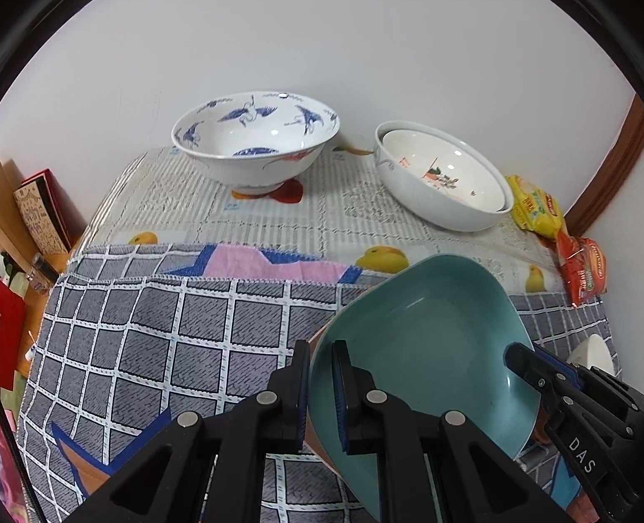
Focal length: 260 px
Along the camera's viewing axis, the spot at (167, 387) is 143mm out.
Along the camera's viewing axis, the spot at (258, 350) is 176mm out.
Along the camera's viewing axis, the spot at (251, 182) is 230mm out.
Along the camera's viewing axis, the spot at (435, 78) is 275mm out.
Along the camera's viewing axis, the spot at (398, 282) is 133mm out.
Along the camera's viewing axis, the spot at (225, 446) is 50mm out.
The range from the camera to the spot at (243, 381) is 163mm.
